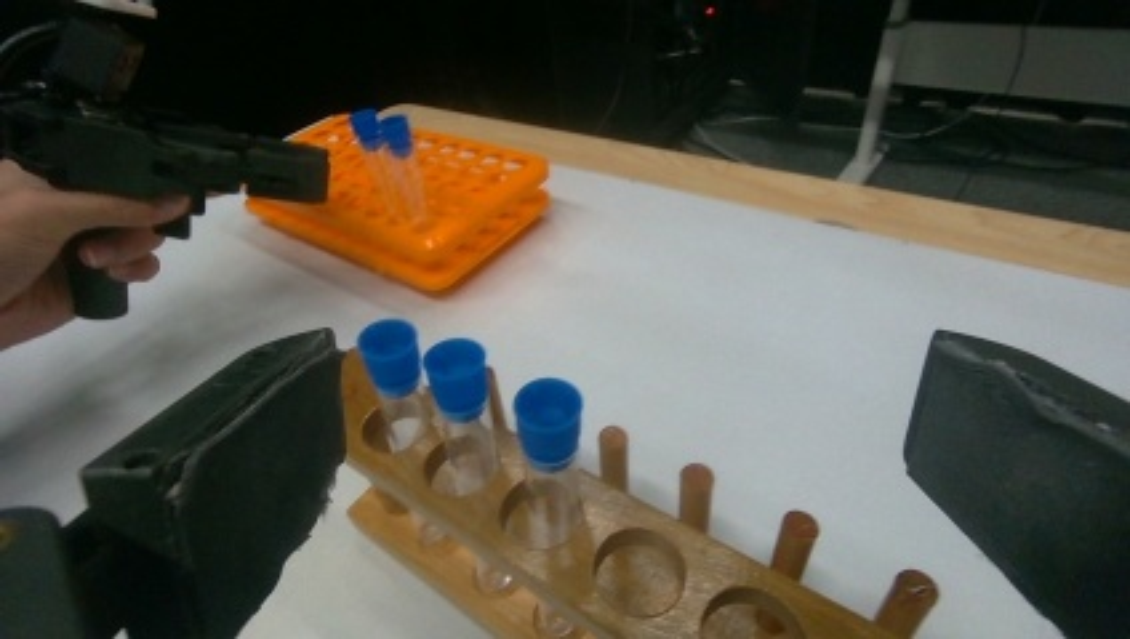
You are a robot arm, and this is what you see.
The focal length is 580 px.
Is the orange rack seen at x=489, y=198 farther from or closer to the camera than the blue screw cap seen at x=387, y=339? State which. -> farther
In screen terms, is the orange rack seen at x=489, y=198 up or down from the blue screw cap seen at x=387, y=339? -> up
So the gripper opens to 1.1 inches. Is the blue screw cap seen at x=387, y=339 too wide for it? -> no
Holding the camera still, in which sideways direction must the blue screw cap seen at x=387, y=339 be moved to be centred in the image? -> right
